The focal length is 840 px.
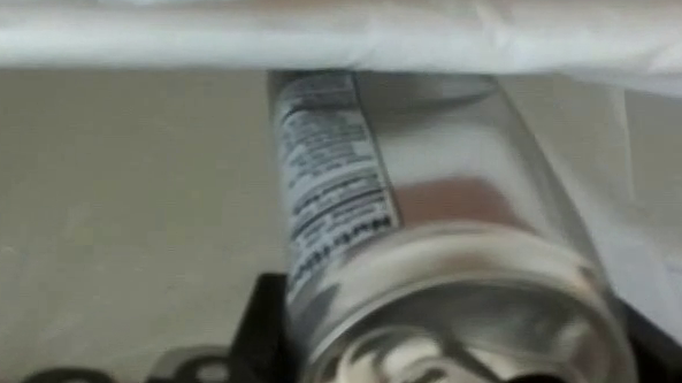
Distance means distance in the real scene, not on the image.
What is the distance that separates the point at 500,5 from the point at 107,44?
0.074 m

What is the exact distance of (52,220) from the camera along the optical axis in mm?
321

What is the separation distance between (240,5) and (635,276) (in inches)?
8.24

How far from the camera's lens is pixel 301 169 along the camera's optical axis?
0.538 feet

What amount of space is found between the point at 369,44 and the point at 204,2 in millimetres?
32

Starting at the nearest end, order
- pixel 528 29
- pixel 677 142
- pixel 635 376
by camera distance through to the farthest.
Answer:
pixel 635 376
pixel 528 29
pixel 677 142

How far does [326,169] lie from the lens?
0.522 feet

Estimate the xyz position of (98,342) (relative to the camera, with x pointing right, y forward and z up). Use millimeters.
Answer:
(-104, 353, -65)

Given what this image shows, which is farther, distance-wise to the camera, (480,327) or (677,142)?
(677,142)

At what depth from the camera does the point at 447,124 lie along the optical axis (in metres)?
0.165

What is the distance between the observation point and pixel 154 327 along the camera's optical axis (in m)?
0.352

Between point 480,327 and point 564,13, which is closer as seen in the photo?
point 480,327

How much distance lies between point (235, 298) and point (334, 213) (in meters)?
0.207

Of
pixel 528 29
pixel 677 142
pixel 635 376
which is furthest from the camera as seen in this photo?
pixel 677 142

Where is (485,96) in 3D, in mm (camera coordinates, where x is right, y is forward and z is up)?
(29, 177, 19)

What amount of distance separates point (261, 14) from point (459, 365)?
0.072 meters

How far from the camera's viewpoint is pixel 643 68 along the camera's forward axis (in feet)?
0.561

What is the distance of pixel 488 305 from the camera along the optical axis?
136 mm

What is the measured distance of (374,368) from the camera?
137 mm

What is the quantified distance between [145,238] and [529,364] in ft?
0.722

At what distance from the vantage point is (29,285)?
33.2cm

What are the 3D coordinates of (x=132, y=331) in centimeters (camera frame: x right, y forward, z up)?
(-8.9, 35.1, -6.0)

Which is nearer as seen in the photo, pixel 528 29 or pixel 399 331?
pixel 399 331
